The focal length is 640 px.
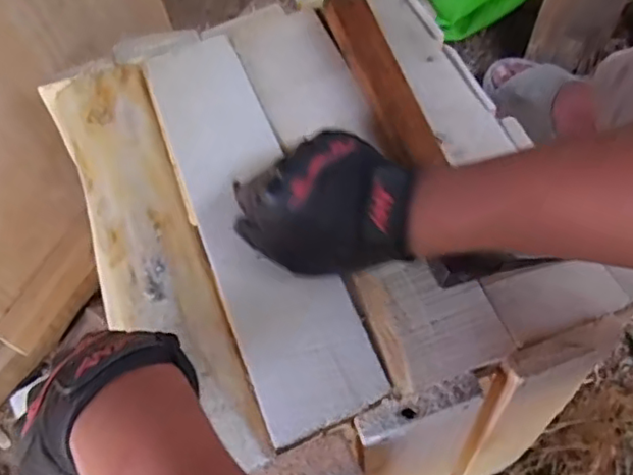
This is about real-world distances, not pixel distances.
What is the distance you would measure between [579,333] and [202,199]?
308 mm

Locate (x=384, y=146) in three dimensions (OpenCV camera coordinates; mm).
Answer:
(57, -76, 531)

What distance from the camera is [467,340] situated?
453 mm

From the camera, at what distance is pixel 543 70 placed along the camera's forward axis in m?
1.01

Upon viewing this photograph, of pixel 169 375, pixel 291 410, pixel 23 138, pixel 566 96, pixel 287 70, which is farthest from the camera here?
pixel 566 96

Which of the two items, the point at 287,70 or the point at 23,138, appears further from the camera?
the point at 23,138

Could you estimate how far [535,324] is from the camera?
17.99 inches

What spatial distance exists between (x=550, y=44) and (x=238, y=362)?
2.677 feet

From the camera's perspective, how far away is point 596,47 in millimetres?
1019

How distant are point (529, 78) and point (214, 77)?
60.9cm

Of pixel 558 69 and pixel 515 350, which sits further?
pixel 558 69

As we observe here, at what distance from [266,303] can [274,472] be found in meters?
0.12

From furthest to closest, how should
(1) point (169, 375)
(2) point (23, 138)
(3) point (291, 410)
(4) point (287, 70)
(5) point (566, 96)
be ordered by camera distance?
1. (5) point (566, 96)
2. (2) point (23, 138)
3. (4) point (287, 70)
4. (3) point (291, 410)
5. (1) point (169, 375)

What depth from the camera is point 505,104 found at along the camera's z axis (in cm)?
100.8

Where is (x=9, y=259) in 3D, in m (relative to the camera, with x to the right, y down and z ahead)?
(-0.363, 0.026, 0.755)

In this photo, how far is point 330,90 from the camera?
0.60 meters

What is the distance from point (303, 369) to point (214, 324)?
0.255ft

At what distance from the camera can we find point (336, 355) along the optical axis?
0.46 meters

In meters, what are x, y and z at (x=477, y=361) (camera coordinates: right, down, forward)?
(0.112, 0.086, 0.446)

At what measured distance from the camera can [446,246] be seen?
0.41 m

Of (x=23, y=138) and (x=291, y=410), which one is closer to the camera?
(x=291, y=410)

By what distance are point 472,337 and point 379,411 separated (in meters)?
0.09

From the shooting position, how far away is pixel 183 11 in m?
1.31
